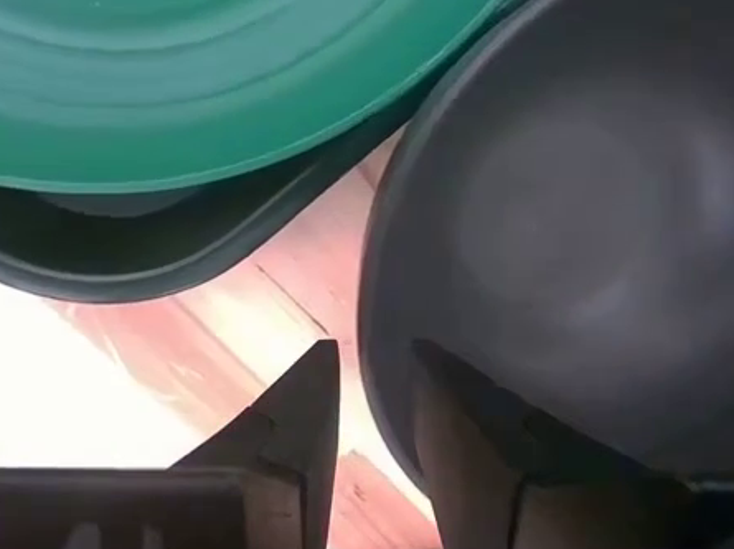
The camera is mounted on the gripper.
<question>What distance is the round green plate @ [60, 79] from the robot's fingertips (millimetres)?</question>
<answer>117</answer>
